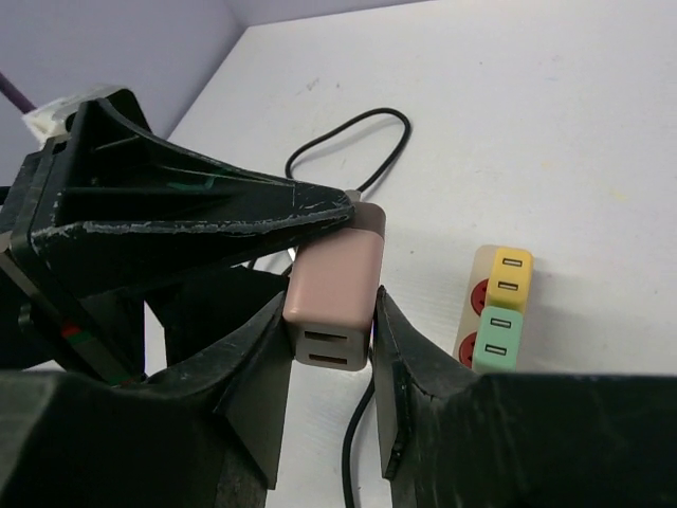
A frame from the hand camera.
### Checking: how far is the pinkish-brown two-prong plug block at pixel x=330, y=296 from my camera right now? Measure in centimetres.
11.8 cm

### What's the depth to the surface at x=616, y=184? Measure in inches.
14.2 in

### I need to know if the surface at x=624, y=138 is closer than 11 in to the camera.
No

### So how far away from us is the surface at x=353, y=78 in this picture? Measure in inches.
23.2 in

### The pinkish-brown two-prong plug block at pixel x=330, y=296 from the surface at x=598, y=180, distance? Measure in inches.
13.8 in

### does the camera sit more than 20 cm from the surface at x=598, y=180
Yes

